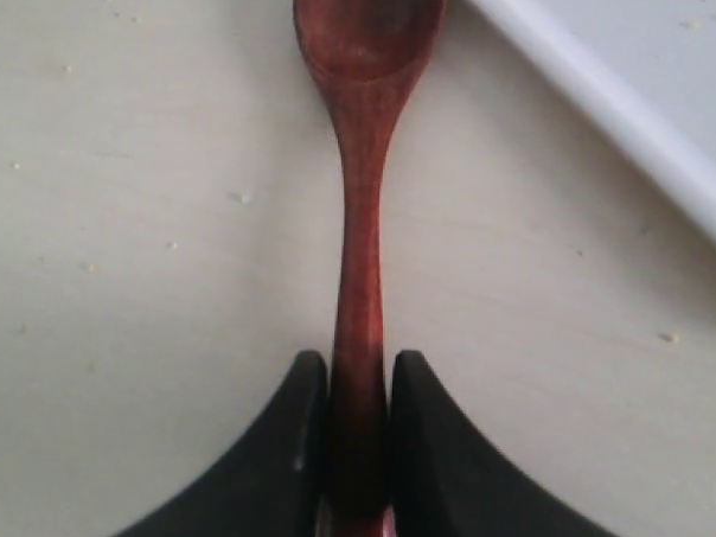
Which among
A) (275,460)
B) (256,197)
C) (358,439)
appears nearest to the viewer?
(275,460)

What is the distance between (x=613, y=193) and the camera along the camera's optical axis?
140 millimetres

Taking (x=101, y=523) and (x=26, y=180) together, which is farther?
(x=26, y=180)

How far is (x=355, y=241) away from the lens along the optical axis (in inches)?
4.62

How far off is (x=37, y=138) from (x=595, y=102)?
15.2cm

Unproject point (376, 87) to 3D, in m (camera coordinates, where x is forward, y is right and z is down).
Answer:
(0.133, 0.004, -0.042)

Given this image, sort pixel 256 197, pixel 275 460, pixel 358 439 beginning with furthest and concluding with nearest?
pixel 256 197 > pixel 358 439 > pixel 275 460

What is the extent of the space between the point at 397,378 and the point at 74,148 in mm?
117

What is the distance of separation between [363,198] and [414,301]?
3.0 centimetres

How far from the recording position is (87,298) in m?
0.149

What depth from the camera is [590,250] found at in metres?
0.136

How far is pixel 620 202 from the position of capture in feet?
0.458

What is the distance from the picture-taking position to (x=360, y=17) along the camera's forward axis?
140 mm

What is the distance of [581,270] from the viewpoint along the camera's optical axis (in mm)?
135

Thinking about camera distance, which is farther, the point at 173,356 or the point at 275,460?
the point at 173,356

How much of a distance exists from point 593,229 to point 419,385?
2.56 inches

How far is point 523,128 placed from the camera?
5.85 inches

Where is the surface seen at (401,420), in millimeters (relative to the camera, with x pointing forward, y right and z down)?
(97, 7, 25)

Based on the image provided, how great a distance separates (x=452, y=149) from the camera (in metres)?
0.149

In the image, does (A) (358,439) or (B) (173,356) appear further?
(B) (173,356)

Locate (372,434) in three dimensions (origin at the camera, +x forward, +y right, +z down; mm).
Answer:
(101, 3, 28)

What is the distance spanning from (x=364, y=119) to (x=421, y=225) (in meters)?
0.030

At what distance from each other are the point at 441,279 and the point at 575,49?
7.2cm
